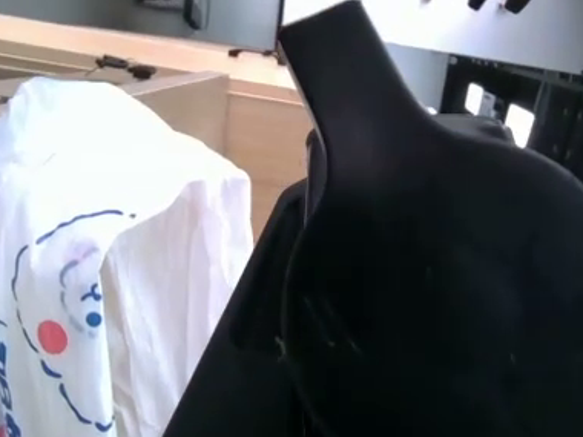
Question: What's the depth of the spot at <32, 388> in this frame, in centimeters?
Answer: 22.3 cm

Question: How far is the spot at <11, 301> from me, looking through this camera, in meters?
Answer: 0.219 m

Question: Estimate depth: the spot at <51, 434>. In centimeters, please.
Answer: 22.5 cm

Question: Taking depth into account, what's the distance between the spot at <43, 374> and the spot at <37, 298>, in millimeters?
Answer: 34 mm

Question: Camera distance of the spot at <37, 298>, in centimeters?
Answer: 21.3 cm

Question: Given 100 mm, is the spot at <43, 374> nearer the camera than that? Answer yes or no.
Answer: no

